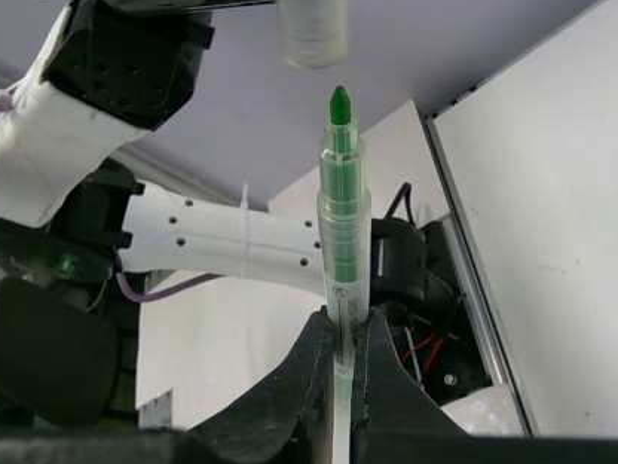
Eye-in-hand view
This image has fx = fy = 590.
Can you estimate how far the spot at pixel (277, 327) is from the spot at pixel (611, 368), in mm? No need to be exact. Answer: 432 mm
For this photo, is the spot at pixel (345, 150) or the spot at pixel (611, 368) closer to the camera? Answer: The spot at pixel (345, 150)
Where along the depth axis is the spot at pixel (277, 327), counting from the camera, in mm? No need to be exact. Answer: 777 mm
dist the spot at pixel (395, 220) to the spot at pixel (345, 150), in mm? No need to be exact. Answer: 430 mm
